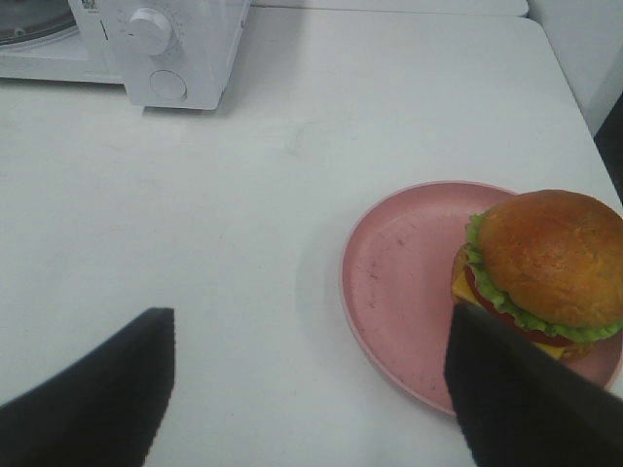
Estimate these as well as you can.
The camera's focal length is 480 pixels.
- left or right for the burger at (x=545, y=269)
= right
- What's the approach distance from the fingertips to the pink plate at (x=400, y=282)? Answer in m. Just the number.
= 0.248
- Which way must you shift to be aligned with the pink plate at (x=400, y=282): left or right?
= right
- For this image, determine the depth of the burger at (x=545, y=269). Answer in m. Just the number.
= 0.306
